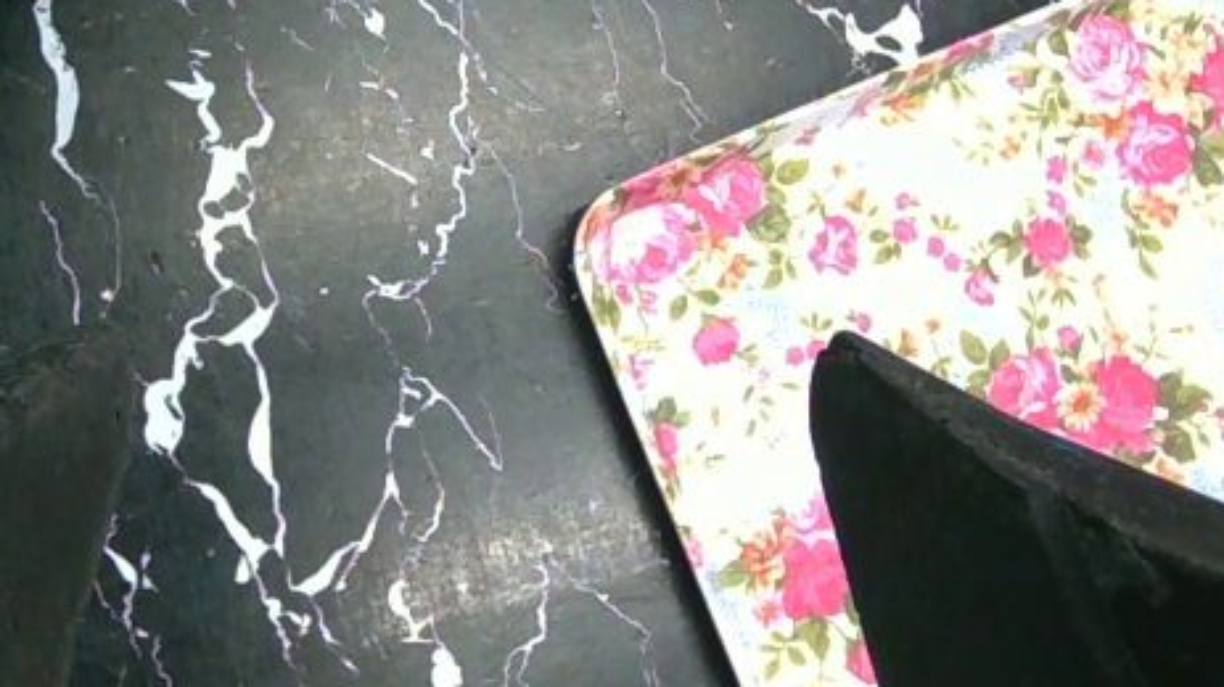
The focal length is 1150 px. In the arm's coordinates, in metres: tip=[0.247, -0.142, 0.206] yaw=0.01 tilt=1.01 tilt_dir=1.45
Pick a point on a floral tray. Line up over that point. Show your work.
Floral tray: at (1111, 212)
Going straight down, the gripper lands at: (351, 350)
Offset right in the picture ≈ 0.253 m
Offset up in the picture ≈ 0.045 m
Picture right, in the arm's axes = (cos(yaw), sin(yaw)) = (cos(0.01), sin(0.01)) = (1.000, 0.010)
Picture up, in the arm's axes = (-sin(yaw), cos(yaw)) = (-0.010, 1.000)
Move = offset right × picture right + offset up × picture up = 0.253 × (1.000, 0.010) + 0.045 × (-0.010, 1.000) = (0.253, 0.048) m
Target = tip + move = (0.247, -0.142) + (0.253, 0.048) = (0.500, -0.094) m
Length of the move = √(0.253² + 0.048²) = 0.258 m
Lined up before the move (within 0.02 m)? 0.258 ≥ 0.02, so no
